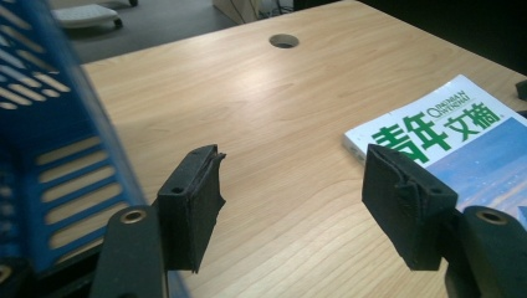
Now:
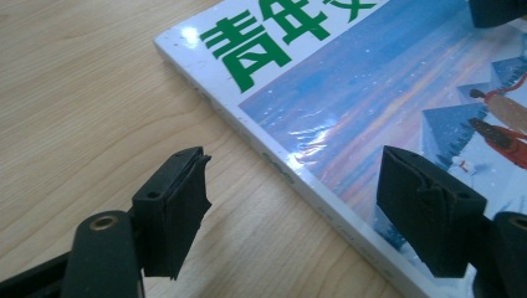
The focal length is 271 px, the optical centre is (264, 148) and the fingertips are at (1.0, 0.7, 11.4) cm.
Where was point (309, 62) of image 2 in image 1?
[440, 163]
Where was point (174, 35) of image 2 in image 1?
[356, 133]
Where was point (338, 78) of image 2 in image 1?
[460, 176]
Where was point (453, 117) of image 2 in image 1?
out of view
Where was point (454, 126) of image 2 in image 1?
out of view
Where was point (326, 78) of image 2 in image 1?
[452, 175]
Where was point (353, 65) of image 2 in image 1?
[469, 169]
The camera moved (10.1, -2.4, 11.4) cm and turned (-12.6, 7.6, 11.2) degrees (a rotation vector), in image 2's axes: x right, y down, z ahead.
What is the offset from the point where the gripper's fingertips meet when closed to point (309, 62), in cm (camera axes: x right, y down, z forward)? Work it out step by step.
Same point in image 1: (440, 163)
Lens distortion: small
Without the rotation = (440, 163) rotated by (12.6, -7.6, -11.2) degrees = (390, 75)
Shift in x = 390 - 309 = 81 px
Pixels from centre = 390 - 264 = 126 px
Depth = (focal length · move right - pixels from centre · move ahead) / shift = (271 · 10.1 - 126 · 11.4) / 81 = (2737.1 - 1436.4) / 81 = 1300.7 / 81 = 16.1 cm
Right of the camera = (x - centre x) · depth / focal length = (309 - 264) · 16.1 / 271 = 2.7 cm
Down from the camera = (y - centre y) · depth / focal length = (62 - 148) · 16.1 / 271 = -5.1 cm
Offset = (right, down, depth) - fingertips = (2.7, -5.1, 16.1) - (1.0, 0.7, 11.4) = (1.7, -5.8, 4.7) cm
Between the fingers? no
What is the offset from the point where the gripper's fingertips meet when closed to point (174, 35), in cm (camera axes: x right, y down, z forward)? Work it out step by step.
Same point in image 1: (356, 133)
Lens distortion: small
Without the rotation = (356, 133) rotated by (12.6, -7.6, -11.2) degrees = (310, 59)
Shift in x = 310 - 174 = 136 px
Pixels from centre = 310 - 264 = 46 px
Depth = (focal length · move right - pixels from centre · move ahead) / shift = (271 · 10.1 - 46 · 11.4) / 136 = (2737.1 - 524.4) / 136 = 2212.7 / 136 = 16.3 cm
Right of the camera = (x - centre x) · depth / focal length = (174 - 264) · 16.3 / 271 = -5.4 cm
Down from the camera = (y - centre y) · depth / focal length = (35 - 148) · 16.3 / 271 = -6.8 cm
Offset = (right, down, depth) - fingertips = (-5.4, -6.8, 16.3) - (1.0, 0.7, 11.4) = (-6.4, -7.5, 4.9) cm
Between the fingers? no
